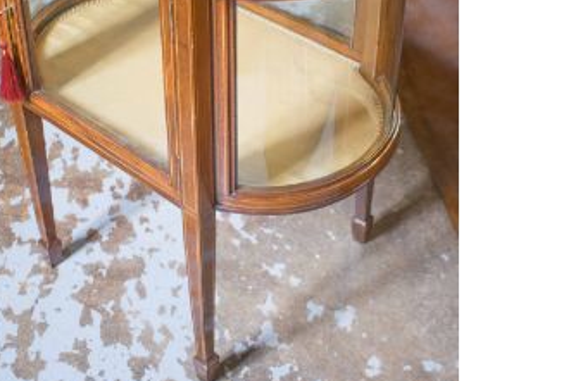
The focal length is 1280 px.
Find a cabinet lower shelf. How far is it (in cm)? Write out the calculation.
Pixel: (273, 87)
Opposite edges: (35, 38), (383, 131)
Size in the image = √((383 - 35)² + (131 - 38)²) = 360 px
True size ≈ 56.2 cm
Depth = focal length · true size / size in the image = 1280 · 56.2 / 360 = 199.8 cm
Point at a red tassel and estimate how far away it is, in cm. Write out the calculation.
Pixel: (11, 80)
Opposite edges: (2, 42), (14, 102)
Size in the image = √((14 - 2)² + (102 - 42)²) = 61 px
True size ≈ 9.7 cm
Depth = focal length · true size / size in the image = 1280 · 9.7 / 61 = 203.5 cm
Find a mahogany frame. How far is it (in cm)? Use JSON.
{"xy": [192, 24], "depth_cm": 169.5}
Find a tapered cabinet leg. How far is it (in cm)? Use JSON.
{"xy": [195, 157], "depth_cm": 180.7}
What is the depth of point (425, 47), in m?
2.515
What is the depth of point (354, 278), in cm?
228.4
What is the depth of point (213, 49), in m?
1.738
